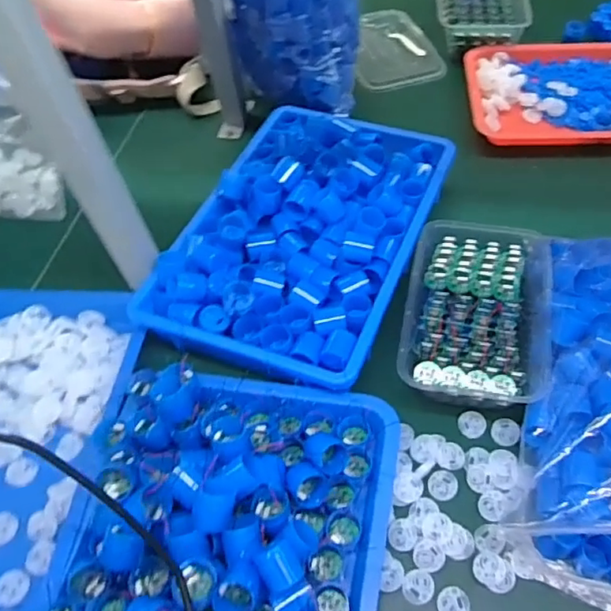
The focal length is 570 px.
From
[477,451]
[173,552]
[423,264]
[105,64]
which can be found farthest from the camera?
[105,64]

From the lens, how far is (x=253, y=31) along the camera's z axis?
75.7cm

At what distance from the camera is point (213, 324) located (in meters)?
0.571

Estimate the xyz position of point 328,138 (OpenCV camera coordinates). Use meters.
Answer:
(0.030, -0.200, 0.691)

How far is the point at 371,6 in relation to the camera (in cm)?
104.3

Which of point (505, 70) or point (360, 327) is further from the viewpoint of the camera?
point (505, 70)

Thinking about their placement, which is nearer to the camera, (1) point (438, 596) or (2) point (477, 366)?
(1) point (438, 596)

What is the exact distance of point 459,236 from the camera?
1.997 ft

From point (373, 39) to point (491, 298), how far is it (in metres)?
0.553

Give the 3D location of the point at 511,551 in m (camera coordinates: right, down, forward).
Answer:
(0.173, 0.207, 0.452)

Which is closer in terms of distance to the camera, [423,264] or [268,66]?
[423,264]

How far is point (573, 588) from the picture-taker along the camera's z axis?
43.4cm

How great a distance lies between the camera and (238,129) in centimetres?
84.9

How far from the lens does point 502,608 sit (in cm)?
43.5

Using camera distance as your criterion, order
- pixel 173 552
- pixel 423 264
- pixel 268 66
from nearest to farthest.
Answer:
pixel 173 552 < pixel 423 264 < pixel 268 66

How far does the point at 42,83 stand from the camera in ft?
1.460

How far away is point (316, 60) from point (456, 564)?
0.637 metres

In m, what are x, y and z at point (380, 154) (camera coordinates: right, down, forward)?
(0.091, -0.180, 0.678)

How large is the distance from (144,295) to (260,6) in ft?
1.312

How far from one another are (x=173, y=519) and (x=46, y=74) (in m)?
0.343

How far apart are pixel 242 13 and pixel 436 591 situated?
2.287ft

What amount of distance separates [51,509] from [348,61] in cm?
64.9

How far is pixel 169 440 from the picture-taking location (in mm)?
500
